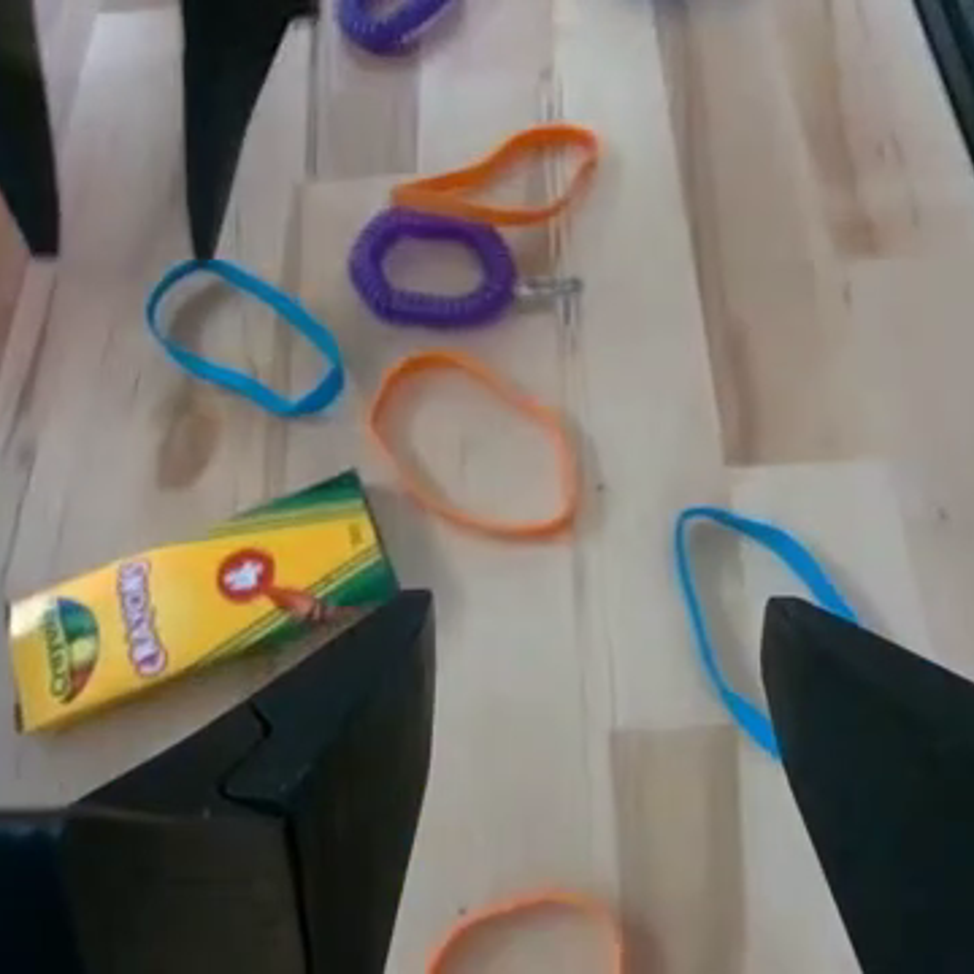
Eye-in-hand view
Q1. Scanning the image like a line of Arabic text, which would you come to first, the yellow crayon-style packet seen at <201, 601> or the purple coil seen at <431, 263>?
[A] the purple coil
[B] the yellow crayon-style packet
A1. [A]

Q2. Suppose this picture is shown in a mirrored, selfie-style preview. Does the yellow crayon-style packet seen at <201, 601> appear on the right or left side of the purple coil seen at <431, 263>?
[A] right
[B] left
A2. [A]

Q3. Measuring distance in pixels from the image's bottom edge, which of the purple coil seen at <431, 263> or the yellow crayon-style packet seen at <201, 601> is farther?
[A] the yellow crayon-style packet
[B] the purple coil
A3. [B]

